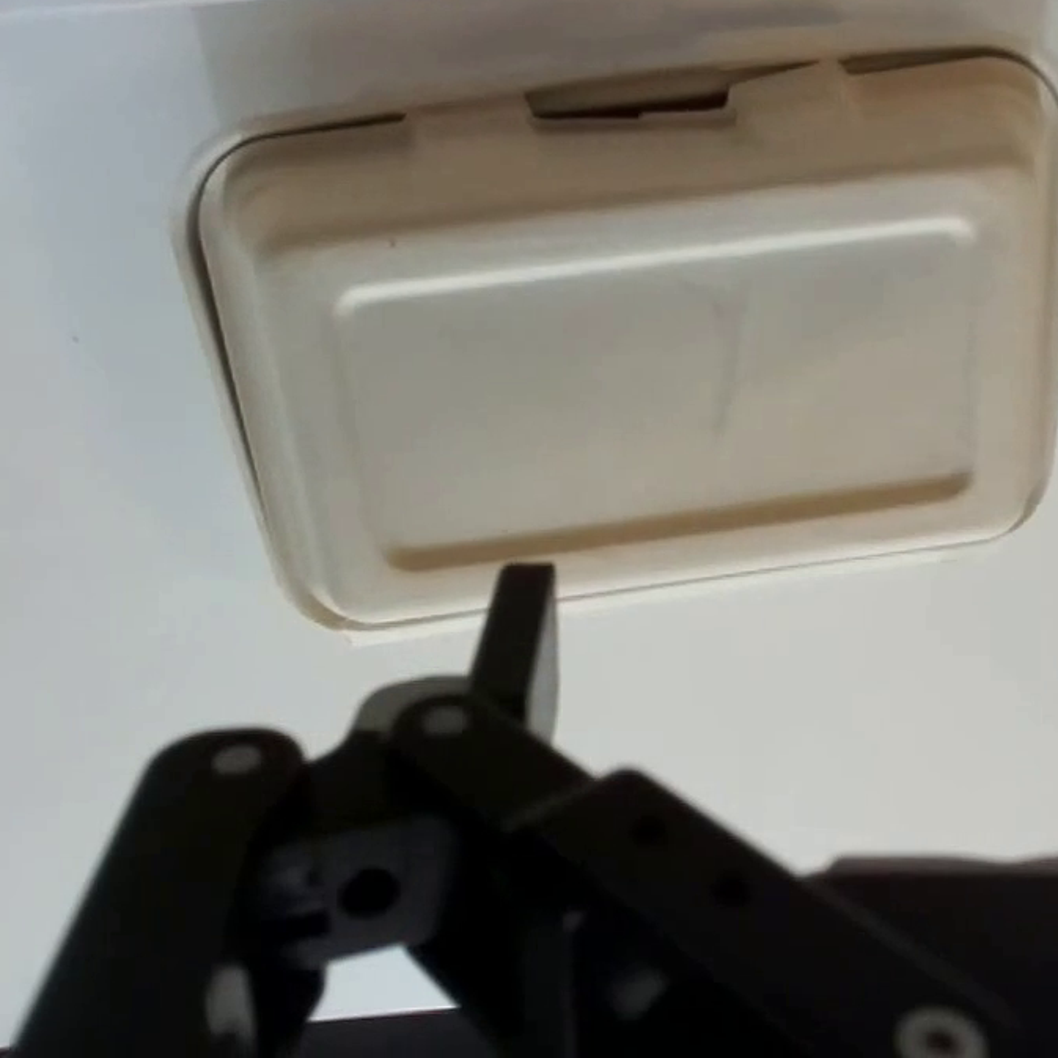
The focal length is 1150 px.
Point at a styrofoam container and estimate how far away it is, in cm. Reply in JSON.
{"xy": [642, 316], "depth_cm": 29.7}
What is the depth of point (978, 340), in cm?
30.8
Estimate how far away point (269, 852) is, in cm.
9.9
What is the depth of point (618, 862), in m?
0.088
